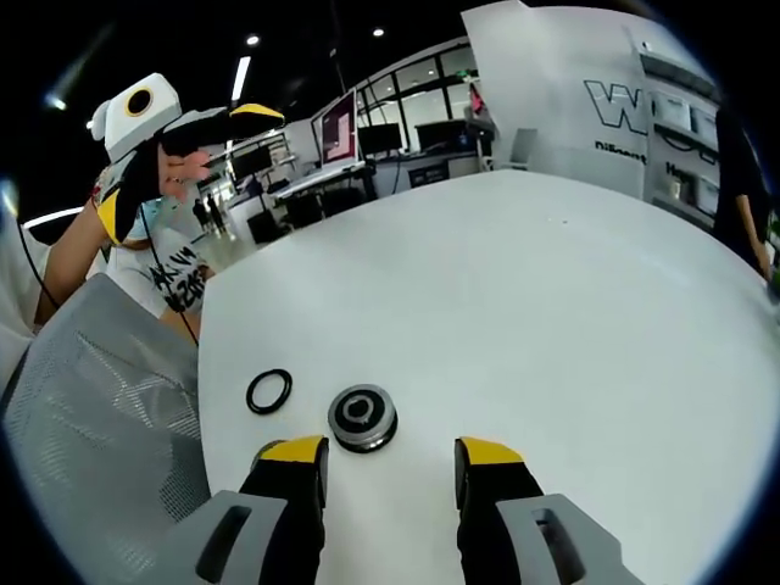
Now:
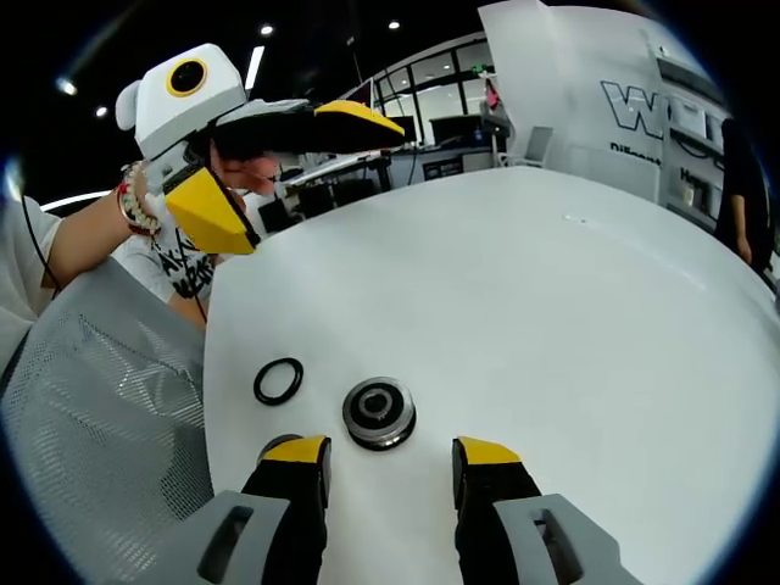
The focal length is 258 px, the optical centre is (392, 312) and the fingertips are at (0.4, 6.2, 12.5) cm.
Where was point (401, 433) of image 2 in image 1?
[383, 436]
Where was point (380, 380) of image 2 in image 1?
[362, 387]
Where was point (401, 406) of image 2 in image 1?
[382, 410]
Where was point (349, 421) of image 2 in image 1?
[334, 426]
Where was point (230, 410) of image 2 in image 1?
[225, 419]
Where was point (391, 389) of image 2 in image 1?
[373, 395]
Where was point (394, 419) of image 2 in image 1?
[375, 423]
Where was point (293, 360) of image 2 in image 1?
[282, 370]
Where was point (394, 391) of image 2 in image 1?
[375, 397]
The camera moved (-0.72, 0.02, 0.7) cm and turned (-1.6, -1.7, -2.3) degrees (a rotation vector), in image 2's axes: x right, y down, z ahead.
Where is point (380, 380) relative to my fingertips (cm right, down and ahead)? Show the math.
Match in image 1: (362, 387)
Lens distortion: too large to triangulate
Depth ~ 15.4 cm
Right of the camera = (x - centre x) * depth / focal length = (380 - 392) * 15.4 / 258 = -0.7 cm
Down from the camera = (y - centre y) * depth / focal length = (380 - 312) * 15.4 / 258 = 4.1 cm
Offset = (right, down, depth) - fingertips = (-0.7, 4.1, 15.4) - (0.4, 6.2, 12.5) = (-1.1, -2.1, 2.9) cm
Between the fingers? no
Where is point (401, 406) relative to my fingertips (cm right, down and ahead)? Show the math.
Match in image 1: (382, 410)
Lens distortion: too large to triangulate
Depth ~ 13.9 cm
Right of the camera ~ 0.5 cm
Down from the camera ~ 5.3 cm
Offset = (right, down, depth) - fingertips = (0.5, 5.3, 13.9) - (0.4, 6.2, 12.5) = (0.1, -0.9, 1.4) cm
Between the fingers? maybe
